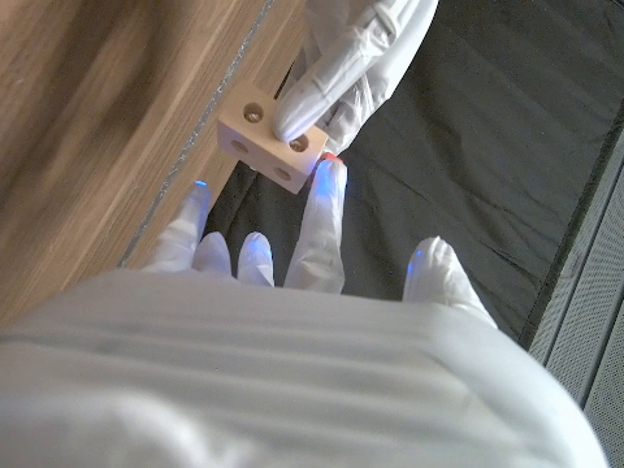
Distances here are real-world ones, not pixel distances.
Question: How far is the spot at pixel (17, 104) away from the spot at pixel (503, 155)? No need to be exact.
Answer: Roughly 92 centimeters in a straight line.

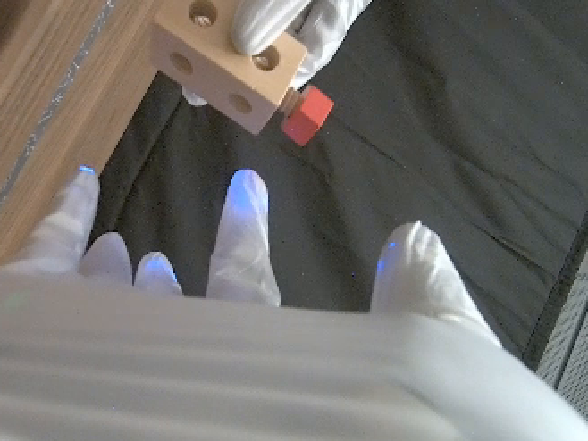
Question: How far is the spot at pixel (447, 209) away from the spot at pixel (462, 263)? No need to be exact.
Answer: Roughly 9 centimeters in a straight line.

